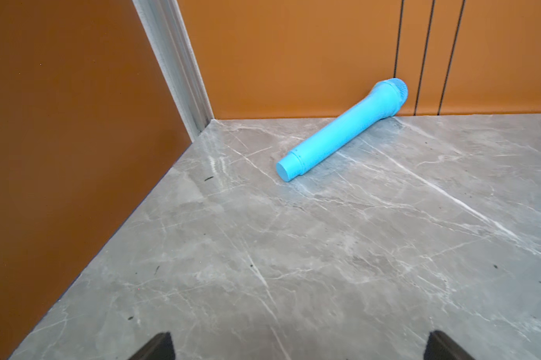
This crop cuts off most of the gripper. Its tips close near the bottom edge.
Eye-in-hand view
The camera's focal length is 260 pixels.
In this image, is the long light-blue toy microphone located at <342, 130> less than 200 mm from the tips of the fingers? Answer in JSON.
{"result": false}
